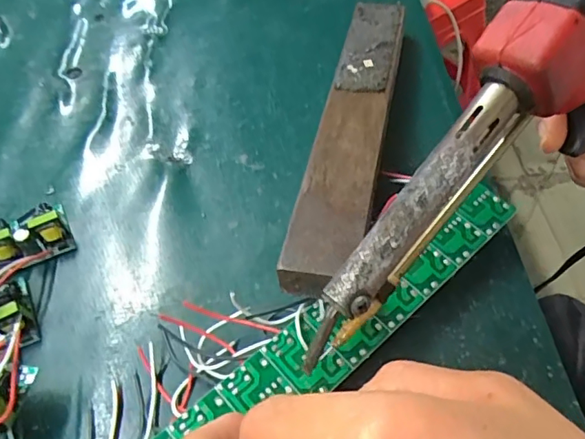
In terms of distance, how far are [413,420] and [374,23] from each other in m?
0.230

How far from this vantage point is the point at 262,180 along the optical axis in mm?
244

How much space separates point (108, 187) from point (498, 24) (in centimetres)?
17.9

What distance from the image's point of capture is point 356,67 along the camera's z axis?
0.253m

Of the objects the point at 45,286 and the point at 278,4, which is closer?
the point at 45,286

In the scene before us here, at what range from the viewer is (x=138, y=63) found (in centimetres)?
30.3

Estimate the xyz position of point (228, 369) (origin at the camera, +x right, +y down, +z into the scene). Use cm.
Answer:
(-2.2, 5.3, 18.4)

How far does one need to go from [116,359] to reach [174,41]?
0.634 ft

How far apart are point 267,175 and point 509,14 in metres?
0.126

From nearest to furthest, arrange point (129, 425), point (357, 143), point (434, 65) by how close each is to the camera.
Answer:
1. point (129, 425)
2. point (357, 143)
3. point (434, 65)

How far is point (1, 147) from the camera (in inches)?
10.61

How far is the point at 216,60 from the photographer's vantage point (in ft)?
0.978

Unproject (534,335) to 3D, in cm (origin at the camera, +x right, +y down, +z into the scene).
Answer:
(9.2, 4.4, 18.9)

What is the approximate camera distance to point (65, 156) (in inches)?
10.34

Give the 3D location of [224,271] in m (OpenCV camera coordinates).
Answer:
(-0.027, 0.022, 0.216)

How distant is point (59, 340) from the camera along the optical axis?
8.03 inches

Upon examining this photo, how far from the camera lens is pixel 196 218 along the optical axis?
23.3cm

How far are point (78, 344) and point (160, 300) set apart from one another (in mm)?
33

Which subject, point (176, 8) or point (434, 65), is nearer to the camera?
point (434, 65)

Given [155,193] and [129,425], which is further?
[155,193]

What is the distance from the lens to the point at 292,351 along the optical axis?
180 millimetres

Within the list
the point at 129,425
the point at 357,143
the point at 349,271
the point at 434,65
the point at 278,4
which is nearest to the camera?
the point at 349,271

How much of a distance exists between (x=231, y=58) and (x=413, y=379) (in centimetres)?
21.5
